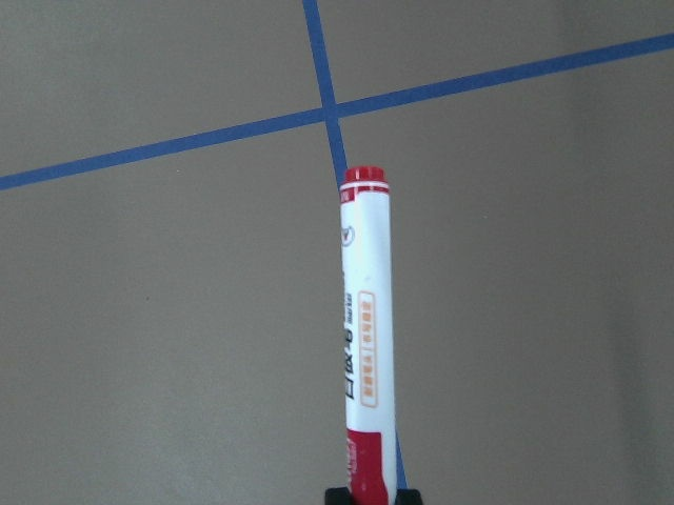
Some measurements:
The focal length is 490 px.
The photo places the spot at pixel (177, 295) at a depth of 0.397 meters.
A straight line from the spot at pixel (589, 404) to the red pen at (368, 317) would be 0.318 meters long.
The red pen at (368, 317) is at a depth of 0.137 meters.
The spot at pixel (374, 441) sits 0.136 meters from the camera.
Measured point to point, the spot at pixel (177, 295) and the spot at pixel (374, 441) are 0.296 meters apart.
The 3D distance between the spot at pixel (595, 235) and the spot at pixel (55, 28) comes to 0.437 meters.
